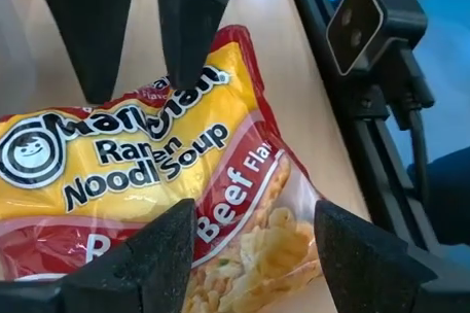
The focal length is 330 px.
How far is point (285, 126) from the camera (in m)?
0.176
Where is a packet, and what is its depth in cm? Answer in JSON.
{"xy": [69, 173], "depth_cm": 10.2}
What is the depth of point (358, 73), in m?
0.192
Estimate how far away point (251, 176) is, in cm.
10.9
